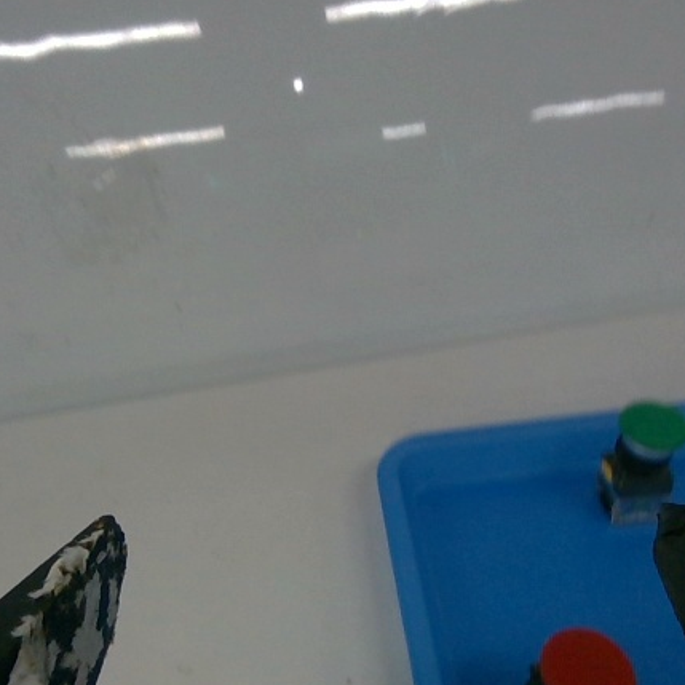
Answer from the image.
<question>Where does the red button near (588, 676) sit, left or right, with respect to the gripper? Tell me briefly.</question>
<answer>Right!</answer>
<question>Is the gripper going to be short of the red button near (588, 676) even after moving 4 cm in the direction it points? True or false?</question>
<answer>True.</answer>
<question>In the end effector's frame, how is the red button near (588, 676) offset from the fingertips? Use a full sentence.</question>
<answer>Shift 9.2 cm to the right, 16.0 cm down and 8.9 cm forward.</answer>
